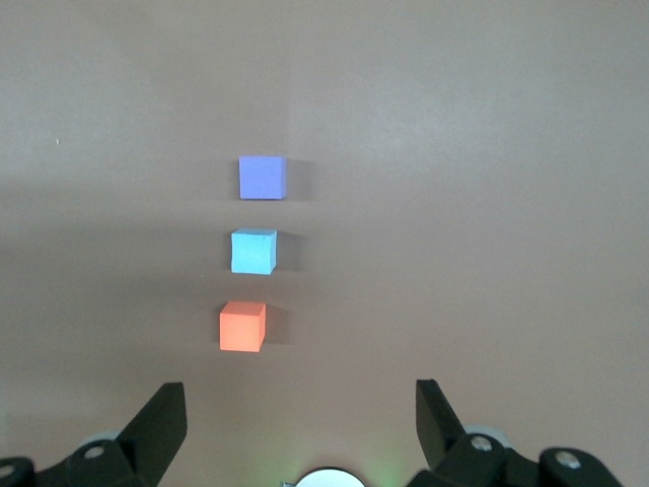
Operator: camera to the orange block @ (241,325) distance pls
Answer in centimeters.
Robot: 61.1 centimeters
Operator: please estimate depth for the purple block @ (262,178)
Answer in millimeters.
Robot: 565 millimeters
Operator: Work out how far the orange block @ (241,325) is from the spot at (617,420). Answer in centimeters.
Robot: 66.7 centimeters
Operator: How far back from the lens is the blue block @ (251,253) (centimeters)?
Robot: 58.4 centimeters
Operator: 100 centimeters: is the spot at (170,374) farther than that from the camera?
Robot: No
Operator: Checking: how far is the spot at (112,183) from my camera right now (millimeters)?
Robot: 630 millimeters
